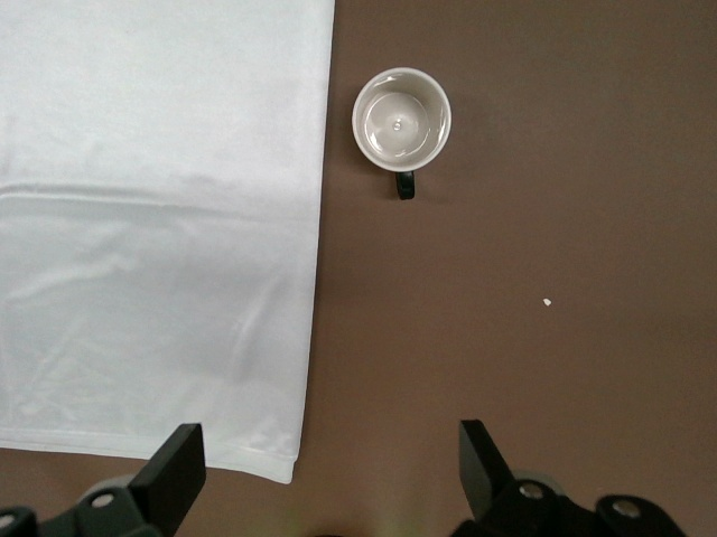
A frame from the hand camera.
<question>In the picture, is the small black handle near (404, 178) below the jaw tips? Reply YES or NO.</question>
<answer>NO</answer>
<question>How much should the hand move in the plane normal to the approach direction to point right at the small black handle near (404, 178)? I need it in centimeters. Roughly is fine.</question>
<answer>right by 6, up by 12</answer>
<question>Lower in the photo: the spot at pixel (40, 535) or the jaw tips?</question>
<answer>the spot at pixel (40, 535)</answer>
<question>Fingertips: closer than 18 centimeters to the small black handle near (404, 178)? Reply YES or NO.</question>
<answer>NO</answer>
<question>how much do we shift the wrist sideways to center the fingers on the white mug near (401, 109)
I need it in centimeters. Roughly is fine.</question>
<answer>right by 6</answer>
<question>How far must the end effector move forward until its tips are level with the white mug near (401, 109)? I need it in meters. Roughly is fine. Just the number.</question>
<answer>0.35</answer>
